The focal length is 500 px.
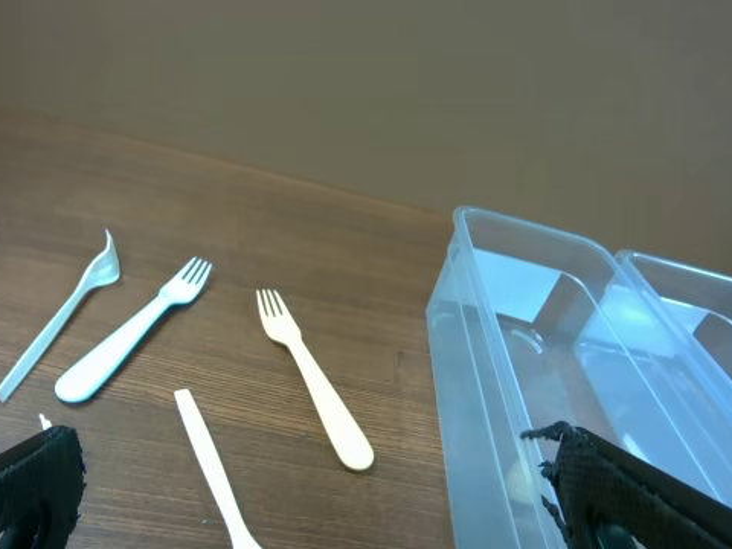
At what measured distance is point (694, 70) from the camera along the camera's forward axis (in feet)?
1.822

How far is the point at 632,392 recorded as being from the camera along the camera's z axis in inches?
14.89

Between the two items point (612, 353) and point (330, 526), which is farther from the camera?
point (612, 353)

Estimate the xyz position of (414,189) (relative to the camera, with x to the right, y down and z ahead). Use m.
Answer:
(0.058, -0.106, 0.630)

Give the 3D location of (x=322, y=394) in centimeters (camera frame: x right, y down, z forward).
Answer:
(-3.0, 7.9, 32.7)

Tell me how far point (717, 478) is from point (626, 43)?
0.438m

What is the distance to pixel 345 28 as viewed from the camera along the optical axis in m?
0.526

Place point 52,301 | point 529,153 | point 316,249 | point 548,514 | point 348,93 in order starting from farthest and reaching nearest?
point 529,153, point 348,93, point 316,249, point 52,301, point 548,514

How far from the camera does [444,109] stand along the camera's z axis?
57.5 centimetres

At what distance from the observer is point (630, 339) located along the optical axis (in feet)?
1.267

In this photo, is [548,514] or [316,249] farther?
[316,249]

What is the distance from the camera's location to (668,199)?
0.639m

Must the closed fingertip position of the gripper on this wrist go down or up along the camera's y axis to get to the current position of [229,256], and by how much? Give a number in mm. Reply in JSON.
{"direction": "up", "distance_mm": 50}

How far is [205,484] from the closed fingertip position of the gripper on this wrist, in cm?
19.4

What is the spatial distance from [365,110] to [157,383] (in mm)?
398

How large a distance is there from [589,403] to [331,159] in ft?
1.255

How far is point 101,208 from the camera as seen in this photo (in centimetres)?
44.0

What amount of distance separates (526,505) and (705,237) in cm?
61.2

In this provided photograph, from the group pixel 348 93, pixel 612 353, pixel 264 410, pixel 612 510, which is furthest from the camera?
pixel 348 93

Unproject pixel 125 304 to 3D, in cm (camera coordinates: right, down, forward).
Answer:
(-17.6, 2.2, 34.8)

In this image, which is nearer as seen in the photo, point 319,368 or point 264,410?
point 264,410

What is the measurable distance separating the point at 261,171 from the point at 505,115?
294 mm

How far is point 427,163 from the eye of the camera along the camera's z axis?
611mm

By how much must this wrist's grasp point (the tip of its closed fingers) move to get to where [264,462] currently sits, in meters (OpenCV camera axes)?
(-0.049, 0.074, 0.183)

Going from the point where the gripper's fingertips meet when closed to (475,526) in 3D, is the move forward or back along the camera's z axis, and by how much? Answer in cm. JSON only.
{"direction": "forward", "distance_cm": 16.2}

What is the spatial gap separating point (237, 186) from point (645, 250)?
1.747ft

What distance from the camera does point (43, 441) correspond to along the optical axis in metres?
0.079
